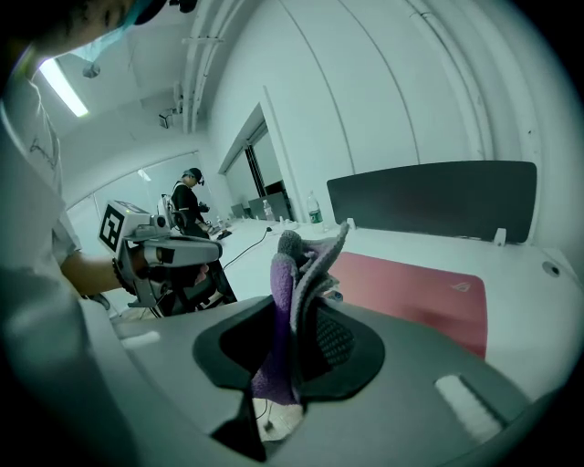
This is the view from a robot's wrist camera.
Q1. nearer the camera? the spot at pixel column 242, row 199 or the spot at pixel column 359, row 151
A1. The spot at pixel column 359, row 151

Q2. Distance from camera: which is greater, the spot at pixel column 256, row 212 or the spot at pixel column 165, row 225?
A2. The spot at pixel column 256, row 212

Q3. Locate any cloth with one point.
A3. column 295, row 300

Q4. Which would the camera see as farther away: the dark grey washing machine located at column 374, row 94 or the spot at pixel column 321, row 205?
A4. Not found

